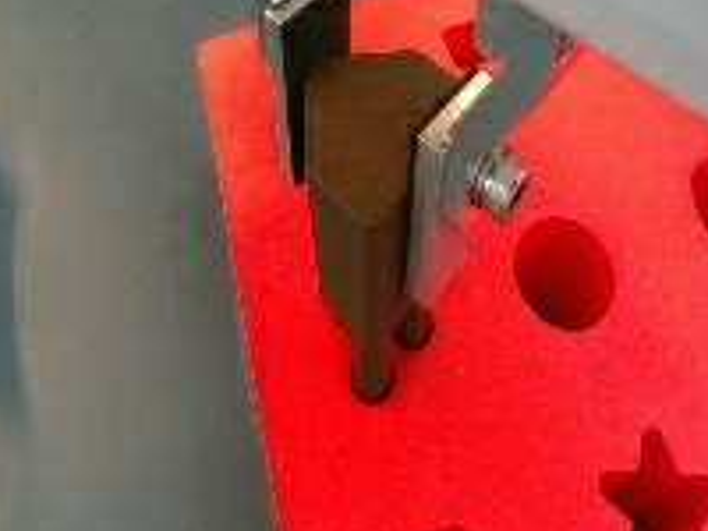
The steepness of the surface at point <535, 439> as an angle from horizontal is 1 deg.
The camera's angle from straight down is 32 deg.
